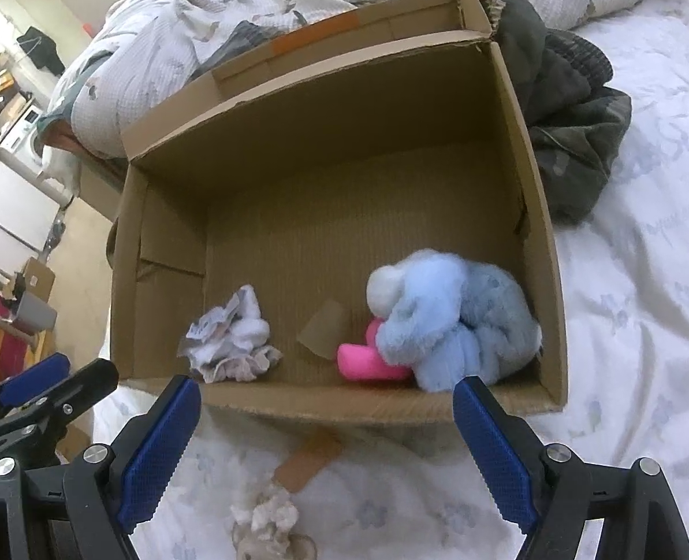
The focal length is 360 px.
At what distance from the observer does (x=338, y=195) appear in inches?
11.23

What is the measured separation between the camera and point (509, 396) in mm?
149

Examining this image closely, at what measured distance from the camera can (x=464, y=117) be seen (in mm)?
218

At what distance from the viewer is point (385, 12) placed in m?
0.281

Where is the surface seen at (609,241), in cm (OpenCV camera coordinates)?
(20.4, -3.0, 21.7)

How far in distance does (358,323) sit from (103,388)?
6.82 inches

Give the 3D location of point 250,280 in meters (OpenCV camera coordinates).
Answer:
(-0.082, 0.000, 0.304)

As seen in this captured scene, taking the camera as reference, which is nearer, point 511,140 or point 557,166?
point 511,140

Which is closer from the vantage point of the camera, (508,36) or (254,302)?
(508,36)

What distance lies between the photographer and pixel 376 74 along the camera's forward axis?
0.594 feet

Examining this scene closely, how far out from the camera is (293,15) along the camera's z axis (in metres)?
0.378

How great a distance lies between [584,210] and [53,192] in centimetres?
316.5

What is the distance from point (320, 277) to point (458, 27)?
27.6 centimetres

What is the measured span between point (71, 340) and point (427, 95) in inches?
70.53

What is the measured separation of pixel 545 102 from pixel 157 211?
33.0 cm

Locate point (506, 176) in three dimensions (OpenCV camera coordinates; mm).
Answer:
(110, -70, 215)

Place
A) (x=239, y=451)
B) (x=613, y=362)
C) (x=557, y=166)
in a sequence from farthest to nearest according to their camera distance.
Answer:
(x=239, y=451), (x=557, y=166), (x=613, y=362)

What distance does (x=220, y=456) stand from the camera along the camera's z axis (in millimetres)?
255

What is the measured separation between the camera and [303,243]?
11.41 inches

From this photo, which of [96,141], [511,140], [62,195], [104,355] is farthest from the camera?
[62,195]

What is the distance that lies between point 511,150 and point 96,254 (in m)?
1.954

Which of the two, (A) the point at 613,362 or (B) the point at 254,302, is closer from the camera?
(A) the point at 613,362

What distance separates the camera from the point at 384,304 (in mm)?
202
